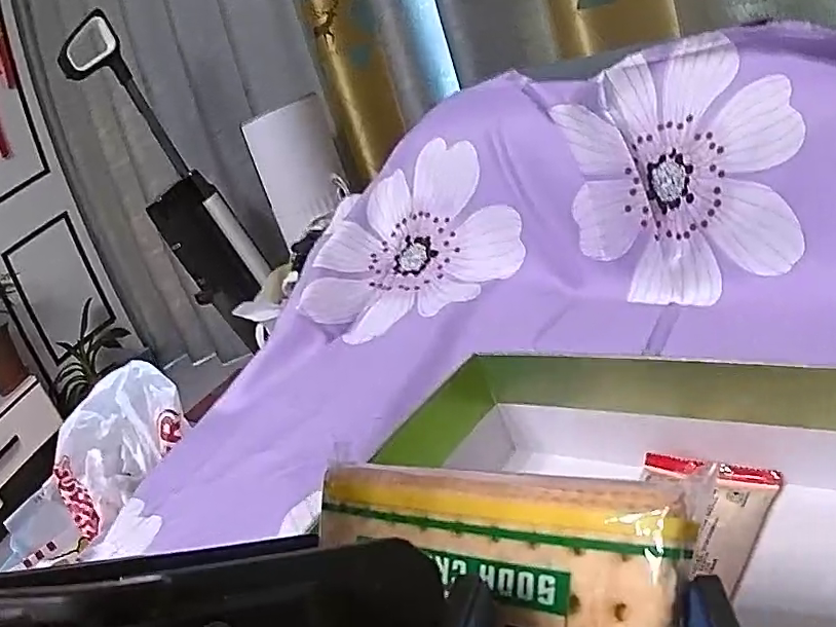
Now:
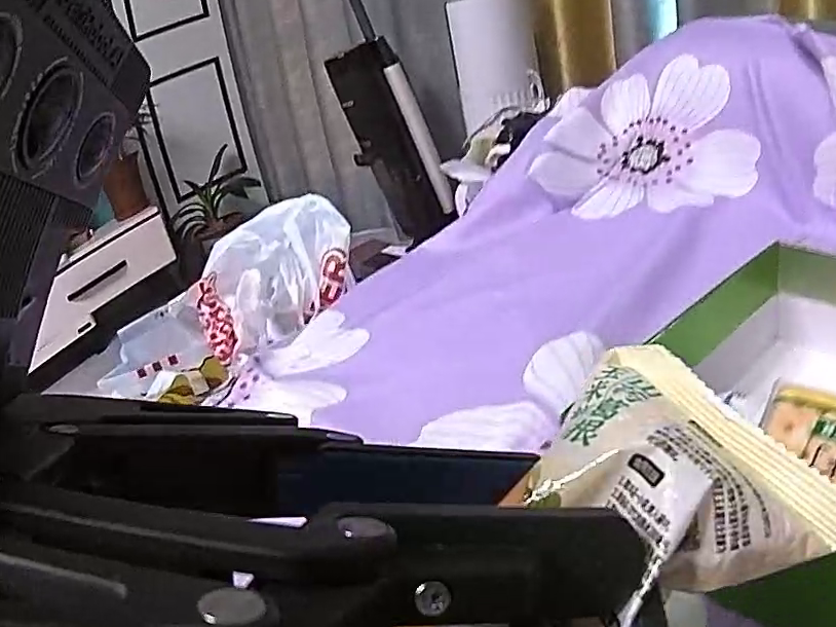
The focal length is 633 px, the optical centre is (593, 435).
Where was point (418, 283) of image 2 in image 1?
[206, 451]
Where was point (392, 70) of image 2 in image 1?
[211, 201]
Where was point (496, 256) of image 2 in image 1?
[270, 408]
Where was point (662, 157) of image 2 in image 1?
[431, 252]
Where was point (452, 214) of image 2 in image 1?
hidden
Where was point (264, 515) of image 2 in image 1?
moved
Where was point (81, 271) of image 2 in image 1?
out of view
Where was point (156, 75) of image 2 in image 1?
[11, 242]
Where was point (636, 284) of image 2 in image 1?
[381, 417]
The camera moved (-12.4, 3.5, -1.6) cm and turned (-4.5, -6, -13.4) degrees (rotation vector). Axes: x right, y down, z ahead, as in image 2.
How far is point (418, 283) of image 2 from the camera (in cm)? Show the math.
In image 1: (206, 451)
Lens distortion: too large to triangulate
Estimated depth ≈ 51.5 cm
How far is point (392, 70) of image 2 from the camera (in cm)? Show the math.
In image 1: (211, 201)
Lens distortion: too large to triangulate
Estimated depth ≈ 116.2 cm
